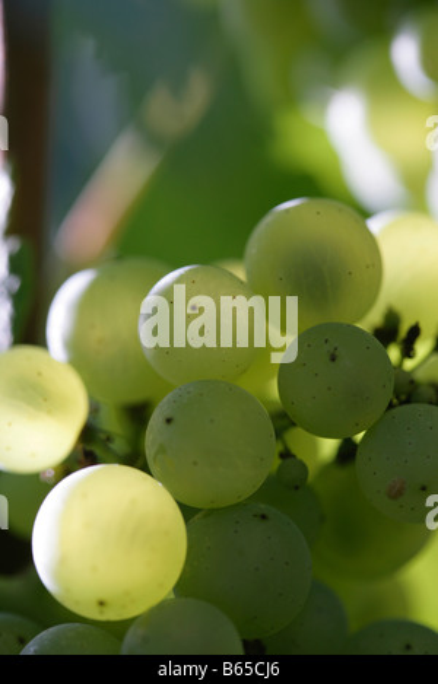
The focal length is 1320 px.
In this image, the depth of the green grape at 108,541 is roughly 12 cm.
